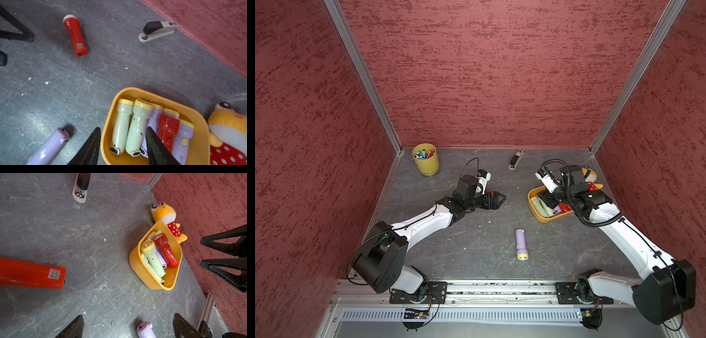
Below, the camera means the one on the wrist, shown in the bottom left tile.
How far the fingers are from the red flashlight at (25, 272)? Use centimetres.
I'd put it at 16.9 centimetres.

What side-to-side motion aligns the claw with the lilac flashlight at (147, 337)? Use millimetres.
It comes to 45 millimetres right.

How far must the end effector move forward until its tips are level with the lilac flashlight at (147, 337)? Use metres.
Looks like 0.073 metres.

